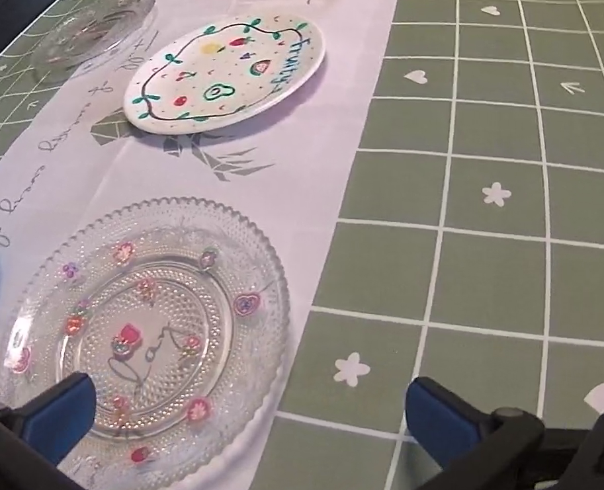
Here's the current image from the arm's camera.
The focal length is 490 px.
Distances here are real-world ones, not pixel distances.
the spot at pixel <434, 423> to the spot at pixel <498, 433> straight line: 1.3 inches
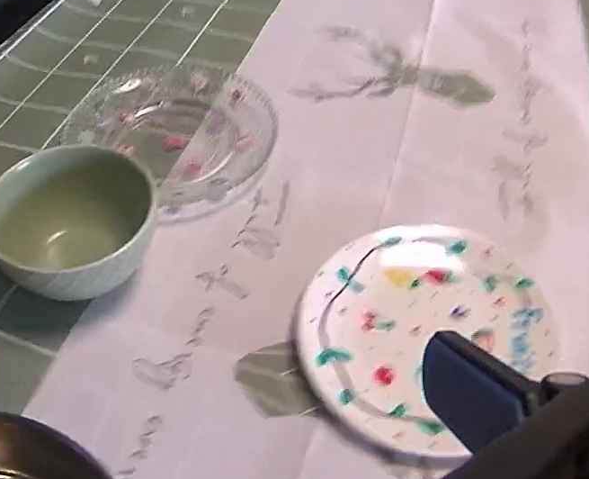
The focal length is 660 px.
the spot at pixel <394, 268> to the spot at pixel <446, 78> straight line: 8.3 inches
